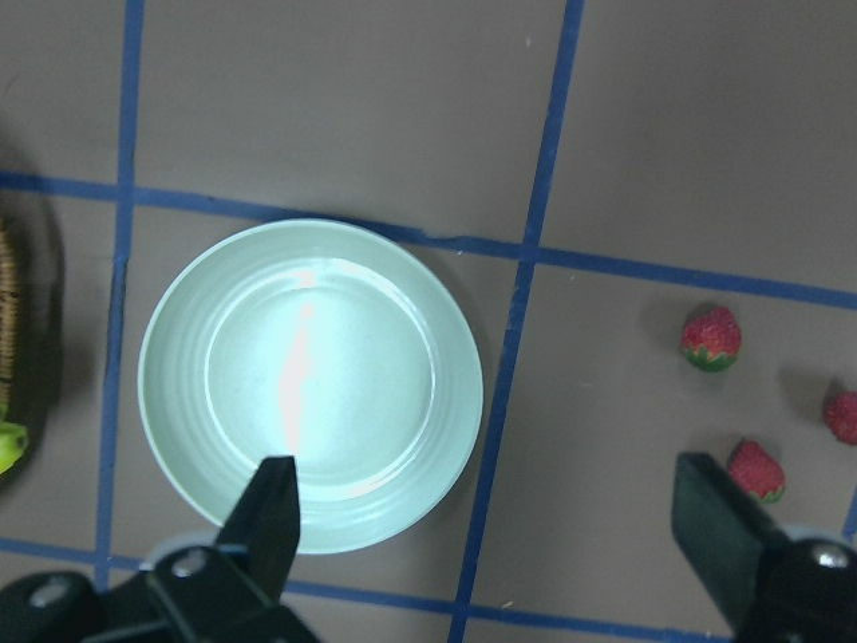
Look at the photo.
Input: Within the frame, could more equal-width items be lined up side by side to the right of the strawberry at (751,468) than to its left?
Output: no
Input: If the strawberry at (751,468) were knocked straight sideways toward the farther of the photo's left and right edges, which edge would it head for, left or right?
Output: left
